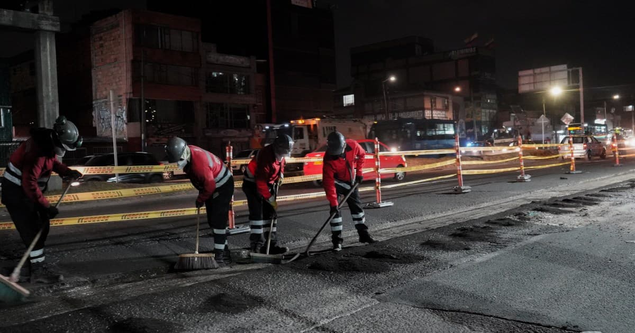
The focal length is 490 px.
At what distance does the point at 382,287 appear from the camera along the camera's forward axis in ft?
15.5

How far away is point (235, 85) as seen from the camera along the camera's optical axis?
139ft

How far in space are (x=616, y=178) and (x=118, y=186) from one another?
1587 centimetres

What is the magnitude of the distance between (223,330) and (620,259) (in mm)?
4494

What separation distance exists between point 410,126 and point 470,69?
144ft

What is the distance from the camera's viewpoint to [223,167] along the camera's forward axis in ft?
20.2

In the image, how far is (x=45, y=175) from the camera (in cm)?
559

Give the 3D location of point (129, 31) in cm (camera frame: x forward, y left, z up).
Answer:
(3472, 1327, 950)

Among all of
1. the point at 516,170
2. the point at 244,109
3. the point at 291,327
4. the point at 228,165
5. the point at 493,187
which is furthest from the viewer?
the point at 244,109

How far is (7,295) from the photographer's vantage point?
178 inches

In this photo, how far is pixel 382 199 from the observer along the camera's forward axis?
12094 millimetres

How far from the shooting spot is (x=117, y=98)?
117 feet

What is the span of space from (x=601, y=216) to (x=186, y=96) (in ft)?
111

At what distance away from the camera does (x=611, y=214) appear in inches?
340

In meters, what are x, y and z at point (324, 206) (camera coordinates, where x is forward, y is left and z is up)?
(10.94, -0.16, -0.90)

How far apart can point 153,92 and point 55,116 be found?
2188cm

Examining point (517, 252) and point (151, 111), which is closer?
point (517, 252)

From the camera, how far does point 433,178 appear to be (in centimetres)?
1346

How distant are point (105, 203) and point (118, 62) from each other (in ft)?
80.5

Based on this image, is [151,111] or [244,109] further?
[244,109]

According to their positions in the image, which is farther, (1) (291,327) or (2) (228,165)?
(2) (228,165)

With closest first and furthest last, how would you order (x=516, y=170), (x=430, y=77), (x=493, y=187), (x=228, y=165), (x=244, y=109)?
(x=228, y=165) → (x=493, y=187) → (x=516, y=170) → (x=244, y=109) → (x=430, y=77)

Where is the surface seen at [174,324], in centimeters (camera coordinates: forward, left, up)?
(389, 113, -125)
